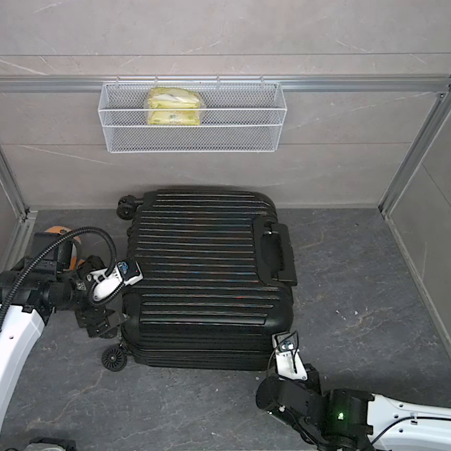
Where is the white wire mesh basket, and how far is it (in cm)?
(155, 117), 88.1 cm
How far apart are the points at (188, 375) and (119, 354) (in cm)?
16.7
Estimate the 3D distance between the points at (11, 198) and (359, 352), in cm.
109.4
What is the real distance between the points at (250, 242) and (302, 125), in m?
0.404
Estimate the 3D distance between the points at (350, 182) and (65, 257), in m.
0.947
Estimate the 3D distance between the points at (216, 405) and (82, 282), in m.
0.435
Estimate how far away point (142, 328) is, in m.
0.751
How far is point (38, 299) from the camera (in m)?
0.503
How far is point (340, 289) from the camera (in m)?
1.043
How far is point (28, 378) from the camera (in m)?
0.887
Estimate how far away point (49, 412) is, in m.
0.841
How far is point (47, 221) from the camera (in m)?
1.220
